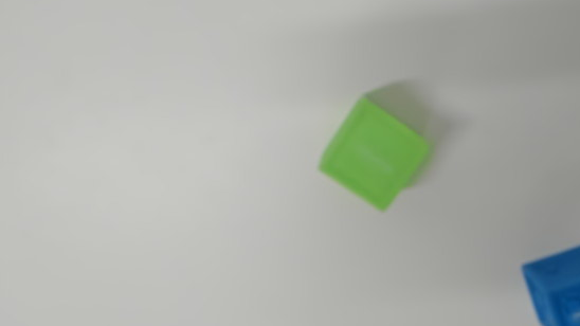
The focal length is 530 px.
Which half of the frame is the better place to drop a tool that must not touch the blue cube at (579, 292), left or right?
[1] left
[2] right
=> 1
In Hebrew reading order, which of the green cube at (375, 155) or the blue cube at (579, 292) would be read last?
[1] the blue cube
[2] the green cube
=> 2
